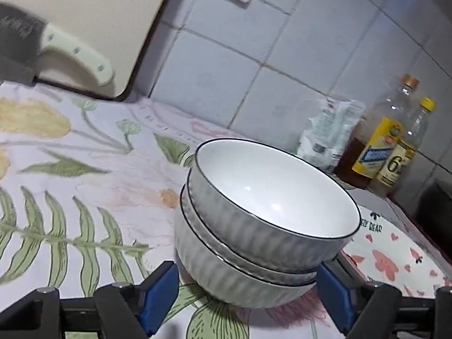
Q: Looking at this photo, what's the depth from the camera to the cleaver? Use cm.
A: ~32.2 cm.
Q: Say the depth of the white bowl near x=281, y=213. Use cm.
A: ~26.3 cm.
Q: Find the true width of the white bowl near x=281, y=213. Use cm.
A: ~10.0 cm.
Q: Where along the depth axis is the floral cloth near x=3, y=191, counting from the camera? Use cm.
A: ~21.6 cm.
